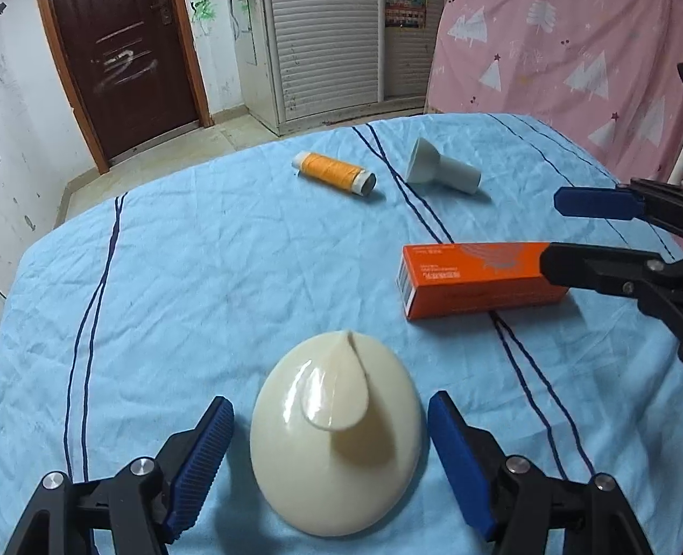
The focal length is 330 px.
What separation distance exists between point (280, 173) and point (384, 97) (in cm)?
222.6

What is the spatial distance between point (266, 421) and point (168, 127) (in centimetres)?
253.0

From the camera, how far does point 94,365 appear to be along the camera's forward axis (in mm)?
127

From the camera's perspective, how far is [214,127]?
6.843 ft

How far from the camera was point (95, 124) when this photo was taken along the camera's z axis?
5.301 ft

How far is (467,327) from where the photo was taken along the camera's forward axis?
0.143 meters

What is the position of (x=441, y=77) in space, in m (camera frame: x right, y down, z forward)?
(0.514, -1.038, 1.421)

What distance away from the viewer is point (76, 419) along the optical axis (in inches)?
4.24

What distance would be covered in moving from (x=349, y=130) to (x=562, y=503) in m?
0.285

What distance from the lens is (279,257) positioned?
0.561 feet

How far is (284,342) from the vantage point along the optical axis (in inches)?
5.45

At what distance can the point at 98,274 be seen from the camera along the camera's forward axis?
0.167 metres

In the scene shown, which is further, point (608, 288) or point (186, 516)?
point (608, 288)

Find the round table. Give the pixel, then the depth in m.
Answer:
(197, 273), 0.166 m

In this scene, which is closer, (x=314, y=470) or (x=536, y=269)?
(x=314, y=470)

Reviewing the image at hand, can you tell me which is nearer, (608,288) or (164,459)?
(164,459)

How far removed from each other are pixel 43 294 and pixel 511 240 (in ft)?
1.010

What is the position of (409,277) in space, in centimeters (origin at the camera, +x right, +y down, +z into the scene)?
(2.8, 0.0, 13.4)
